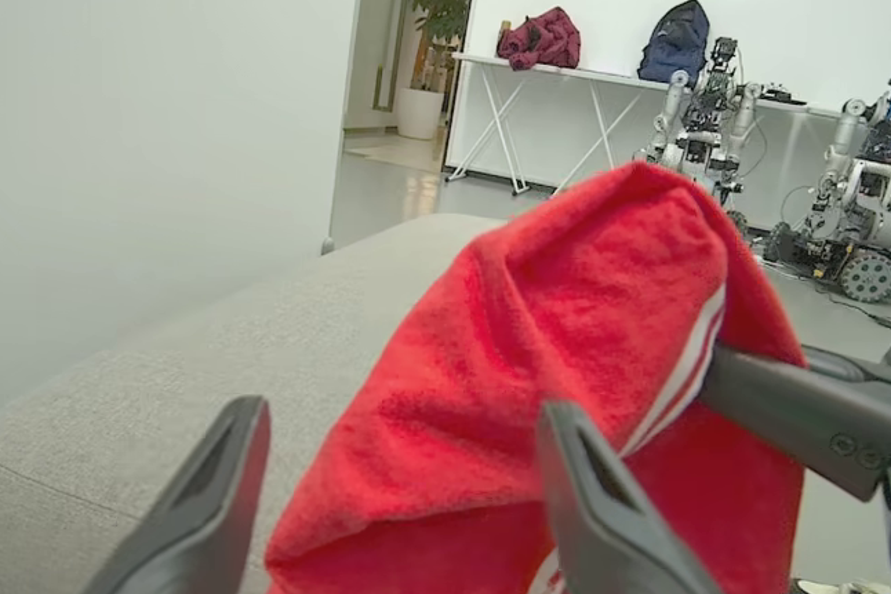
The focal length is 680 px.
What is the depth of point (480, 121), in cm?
420.2
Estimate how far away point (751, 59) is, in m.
3.315
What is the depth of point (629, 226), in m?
0.160
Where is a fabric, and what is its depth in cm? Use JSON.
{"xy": [673, 51], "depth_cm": 345.7}
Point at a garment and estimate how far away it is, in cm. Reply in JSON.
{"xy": [544, 42], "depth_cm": 367.3}
